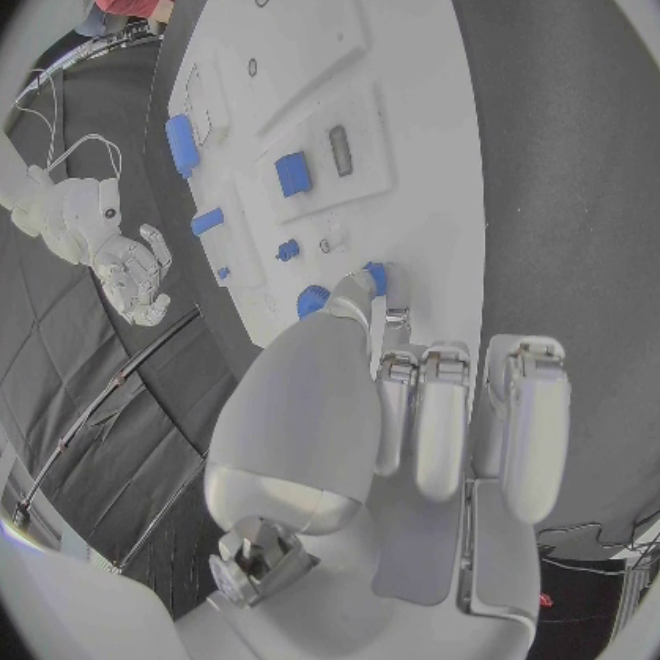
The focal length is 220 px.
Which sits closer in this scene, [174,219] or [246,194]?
[246,194]

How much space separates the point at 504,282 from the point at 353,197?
10.4cm

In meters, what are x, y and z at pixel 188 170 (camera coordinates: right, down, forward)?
(-0.205, -0.177, 0.235)

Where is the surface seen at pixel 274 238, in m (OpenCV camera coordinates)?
(-0.057, -0.074, 0.208)

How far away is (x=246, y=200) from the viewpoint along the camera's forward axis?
20.9 centimetres

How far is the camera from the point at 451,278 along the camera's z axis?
117 mm

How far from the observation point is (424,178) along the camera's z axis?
0.325ft

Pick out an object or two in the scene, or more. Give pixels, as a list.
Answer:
- peg (375,278)

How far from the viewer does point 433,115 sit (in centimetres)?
7.9

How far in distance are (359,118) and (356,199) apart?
0.140 feet

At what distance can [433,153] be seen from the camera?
0.089 meters

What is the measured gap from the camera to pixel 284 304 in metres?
0.257

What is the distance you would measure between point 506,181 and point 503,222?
0.019 meters

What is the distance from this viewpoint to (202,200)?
277mm

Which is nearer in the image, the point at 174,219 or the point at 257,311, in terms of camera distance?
the point at 257,311

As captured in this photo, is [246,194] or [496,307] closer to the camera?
[496,307]

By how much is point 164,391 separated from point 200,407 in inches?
8.26

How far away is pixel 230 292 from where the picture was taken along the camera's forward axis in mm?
356
